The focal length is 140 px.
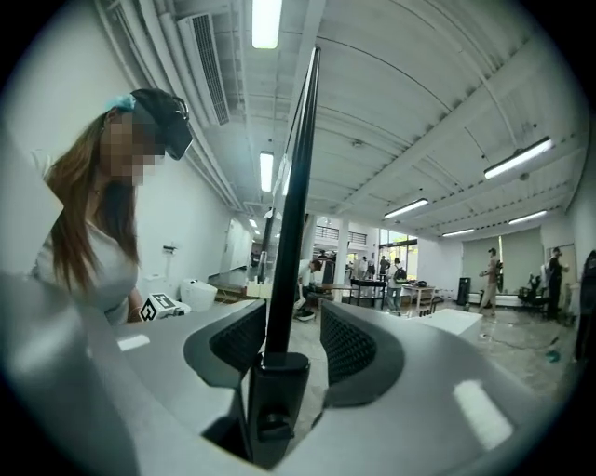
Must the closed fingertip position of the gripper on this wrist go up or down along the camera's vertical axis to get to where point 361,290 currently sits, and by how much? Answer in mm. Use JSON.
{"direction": "down", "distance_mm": 1507}

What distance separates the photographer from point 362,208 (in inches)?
139.67

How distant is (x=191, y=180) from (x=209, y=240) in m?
1.547

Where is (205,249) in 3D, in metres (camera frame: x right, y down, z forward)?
(-2.145, 0.376, 2.973)

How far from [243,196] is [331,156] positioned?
8.481 feet

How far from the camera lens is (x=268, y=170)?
1.971 metres

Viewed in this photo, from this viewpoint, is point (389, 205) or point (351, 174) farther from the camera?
point (389, 205)

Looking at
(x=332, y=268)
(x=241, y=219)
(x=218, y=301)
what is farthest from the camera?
(x=241, y=219)

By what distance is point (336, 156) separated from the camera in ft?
6.299

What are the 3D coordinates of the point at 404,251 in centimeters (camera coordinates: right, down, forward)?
(378.9, 62.7, 422.9)

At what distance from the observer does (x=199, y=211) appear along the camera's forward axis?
2521mm

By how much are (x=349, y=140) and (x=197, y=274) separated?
375.3cm

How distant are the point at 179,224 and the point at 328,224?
383.3 cm

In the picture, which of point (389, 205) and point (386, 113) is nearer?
point (386, 113)

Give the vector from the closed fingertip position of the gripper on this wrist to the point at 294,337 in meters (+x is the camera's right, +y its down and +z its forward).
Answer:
(-0.021, 1.511, 1.744)

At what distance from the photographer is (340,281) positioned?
3511mm

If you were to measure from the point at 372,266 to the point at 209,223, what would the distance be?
4695mm

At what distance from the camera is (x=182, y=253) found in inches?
82.31

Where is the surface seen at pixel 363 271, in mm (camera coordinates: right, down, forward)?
(2055, 1148, 4014)

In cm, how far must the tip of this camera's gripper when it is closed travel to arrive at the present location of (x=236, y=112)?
203.2

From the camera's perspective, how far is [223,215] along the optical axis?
147.01 inches

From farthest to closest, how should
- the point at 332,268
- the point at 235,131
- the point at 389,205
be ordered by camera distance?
the point at 332,268 > the point at 389,205 > the point at 235,131

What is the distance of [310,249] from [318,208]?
45.33 inches

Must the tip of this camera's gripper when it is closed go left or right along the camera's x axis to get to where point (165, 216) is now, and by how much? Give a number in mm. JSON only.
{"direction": "left", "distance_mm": 1885}

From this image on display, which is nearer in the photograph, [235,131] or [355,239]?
[235,131]

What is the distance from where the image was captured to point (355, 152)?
177.0cm

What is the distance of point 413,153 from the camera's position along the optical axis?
137.2 cm
